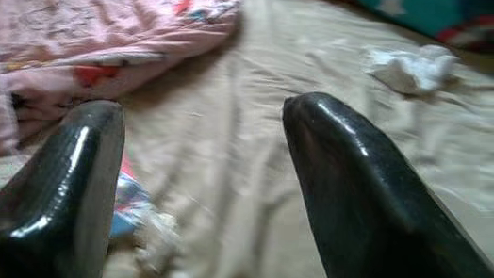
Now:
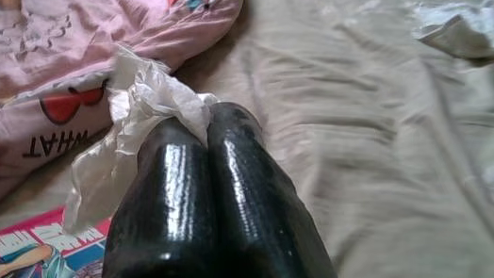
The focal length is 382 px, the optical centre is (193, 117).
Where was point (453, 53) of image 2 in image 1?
[392, 87]
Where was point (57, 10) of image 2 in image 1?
[82, 3]
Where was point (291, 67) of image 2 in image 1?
[265, 78]
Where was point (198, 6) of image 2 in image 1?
[199, 18]
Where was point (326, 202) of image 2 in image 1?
[273, 170]
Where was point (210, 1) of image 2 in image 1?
[210, 16]
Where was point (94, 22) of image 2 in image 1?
[112, 17]
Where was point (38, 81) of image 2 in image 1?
[69, 53]
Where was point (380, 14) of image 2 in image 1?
[344, 50]
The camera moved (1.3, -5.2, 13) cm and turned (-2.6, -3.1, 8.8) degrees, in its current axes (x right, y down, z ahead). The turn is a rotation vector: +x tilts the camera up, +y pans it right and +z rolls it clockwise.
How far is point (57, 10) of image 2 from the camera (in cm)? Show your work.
Same point in image 1: (82, 3)
Lens distortion: small
With the camera's turn undone = (82, 3) rotated by (2.6, 3.1, -8.8) degrees = (85, 3)
Parallax in x = 85 − 57 = 28 px
Pixels from centre = 85 − 193 = -108 px
Depth = (focal length × move right − pixels from centre × move ahead) ÷ parallax = (382 × 1.3 − (-108) × 13) ÷ 28 = (496.6 − (-1404)) ÷ 28 = 1900.6 ÷ 28 = 67.9 cm
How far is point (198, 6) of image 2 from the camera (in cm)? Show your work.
Same point in image 1: (199, 18)
Lens distortion: small
With the camera's turn undone = (199, 18) rotated by (2.6, 3.1, -8.8) degrees = (203, -2)
Parallax in y = -2 − 6 = -8 px, too small to triangulate
Depth by eye ≈ 57.2 cm
